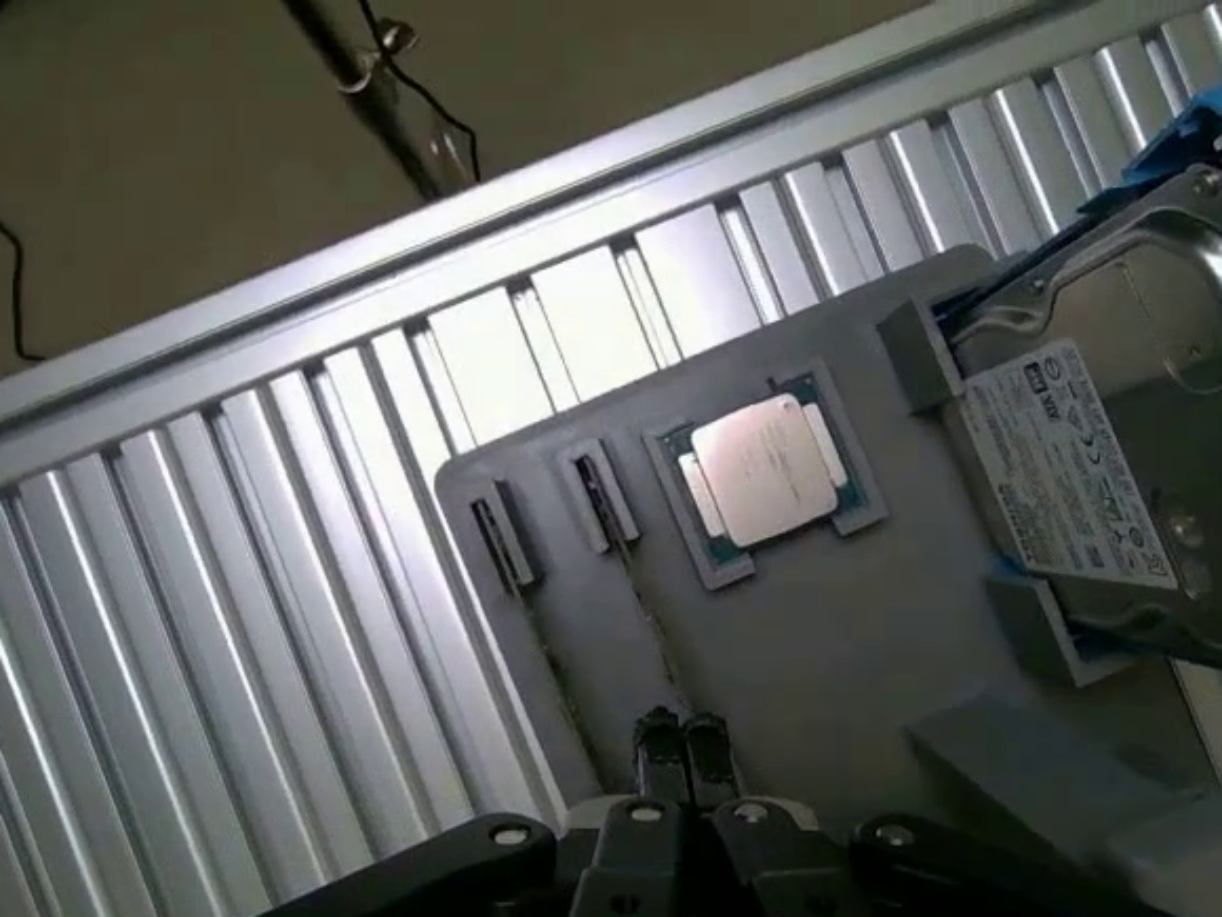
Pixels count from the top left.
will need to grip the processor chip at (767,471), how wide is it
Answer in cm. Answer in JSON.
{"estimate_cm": 4.8}
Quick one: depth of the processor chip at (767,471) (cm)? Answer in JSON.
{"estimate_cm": 26.9}
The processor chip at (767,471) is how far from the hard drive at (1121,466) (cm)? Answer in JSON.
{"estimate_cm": 10.6}
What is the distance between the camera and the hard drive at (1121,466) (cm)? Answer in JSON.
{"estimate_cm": 18.5}
